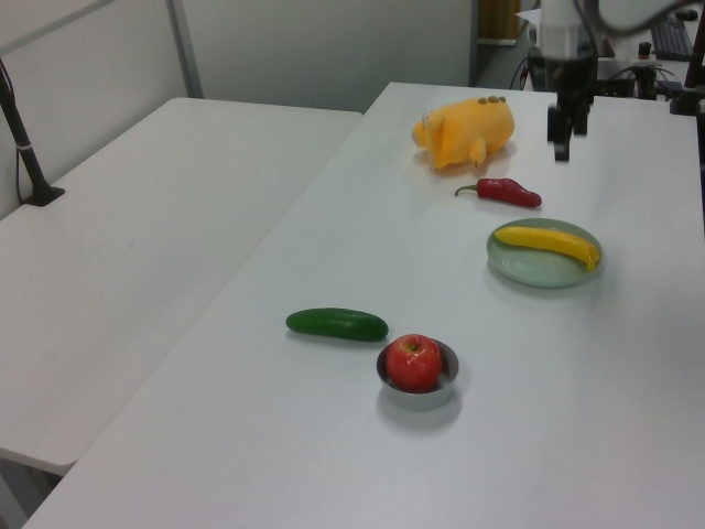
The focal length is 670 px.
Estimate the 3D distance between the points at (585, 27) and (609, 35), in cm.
8.5
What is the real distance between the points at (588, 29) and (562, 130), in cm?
14.7
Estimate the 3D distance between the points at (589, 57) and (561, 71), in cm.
4.4
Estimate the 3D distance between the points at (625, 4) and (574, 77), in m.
0.182
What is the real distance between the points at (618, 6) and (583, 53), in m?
0.147
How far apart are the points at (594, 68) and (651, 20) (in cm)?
17.4
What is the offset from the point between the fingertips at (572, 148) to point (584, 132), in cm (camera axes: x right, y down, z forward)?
2.7, -2.9, 1.9
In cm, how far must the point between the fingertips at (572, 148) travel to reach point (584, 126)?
4.7
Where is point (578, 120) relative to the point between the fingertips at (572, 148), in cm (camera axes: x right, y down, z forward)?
1.5, -4.8, 1.2
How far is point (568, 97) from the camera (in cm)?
102.0
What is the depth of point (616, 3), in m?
0.824
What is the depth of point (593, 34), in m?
0.961
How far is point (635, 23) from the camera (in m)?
0.835
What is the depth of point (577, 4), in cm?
93.3
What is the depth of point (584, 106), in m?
1.079
